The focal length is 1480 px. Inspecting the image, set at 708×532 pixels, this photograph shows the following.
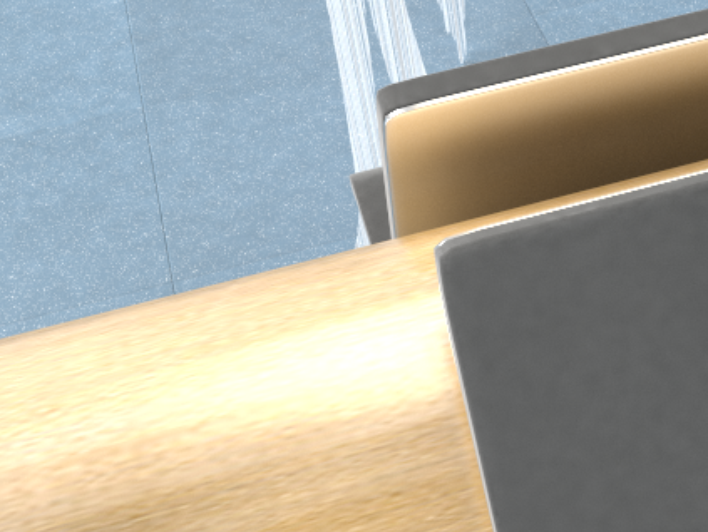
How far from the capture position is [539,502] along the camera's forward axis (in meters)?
1.08

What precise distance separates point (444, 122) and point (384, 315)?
0.16 m

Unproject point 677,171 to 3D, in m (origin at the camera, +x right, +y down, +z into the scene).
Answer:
(0.27, -0.08, 1.21)

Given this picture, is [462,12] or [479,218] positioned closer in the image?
[479,218]

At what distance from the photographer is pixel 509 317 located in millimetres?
1029

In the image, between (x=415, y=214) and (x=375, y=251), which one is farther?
(x=415, y=214)

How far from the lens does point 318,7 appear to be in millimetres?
2915

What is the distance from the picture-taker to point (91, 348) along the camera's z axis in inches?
45.4

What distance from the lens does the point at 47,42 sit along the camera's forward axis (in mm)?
2964

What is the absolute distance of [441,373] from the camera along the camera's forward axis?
1.12 metres

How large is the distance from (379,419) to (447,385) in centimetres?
6

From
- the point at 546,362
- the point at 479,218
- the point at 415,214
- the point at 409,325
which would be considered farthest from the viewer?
the point at 415,214

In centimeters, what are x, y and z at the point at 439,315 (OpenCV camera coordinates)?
(6, 4, 113)

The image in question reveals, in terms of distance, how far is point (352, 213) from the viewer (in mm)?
2447

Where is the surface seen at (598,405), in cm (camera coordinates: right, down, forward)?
(18, 10, 106)

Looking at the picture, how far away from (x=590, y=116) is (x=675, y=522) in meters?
0.35

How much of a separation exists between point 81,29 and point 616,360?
2.13 metres

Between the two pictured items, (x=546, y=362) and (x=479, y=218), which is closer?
(x=546, y=362)

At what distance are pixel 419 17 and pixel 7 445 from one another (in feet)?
6.13

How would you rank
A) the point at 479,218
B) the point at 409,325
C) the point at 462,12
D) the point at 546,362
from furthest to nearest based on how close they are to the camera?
the point at 462,12, the point at 479,218, the point at 409,325, the point at 546,362

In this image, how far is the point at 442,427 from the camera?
113 centimetres

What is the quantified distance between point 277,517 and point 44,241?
1.47 meters

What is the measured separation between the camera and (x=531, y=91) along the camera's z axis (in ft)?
3.82
